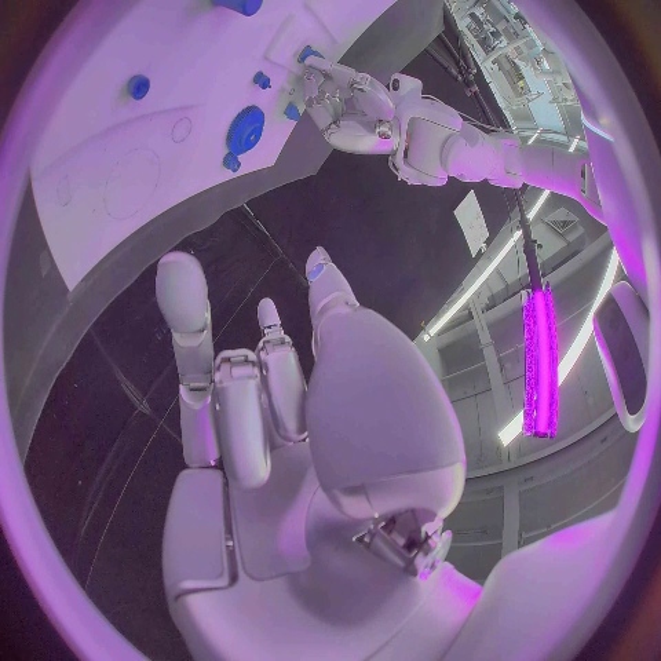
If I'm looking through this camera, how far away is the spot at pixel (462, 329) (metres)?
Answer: about 2.389 m
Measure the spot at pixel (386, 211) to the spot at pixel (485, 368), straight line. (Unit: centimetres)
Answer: about 262.9 cm
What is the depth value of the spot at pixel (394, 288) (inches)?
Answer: about 44.6 in
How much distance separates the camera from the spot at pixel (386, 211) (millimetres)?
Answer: about 959 mm
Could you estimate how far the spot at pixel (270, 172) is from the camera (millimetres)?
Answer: about 376 mm
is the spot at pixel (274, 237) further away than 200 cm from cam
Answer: no
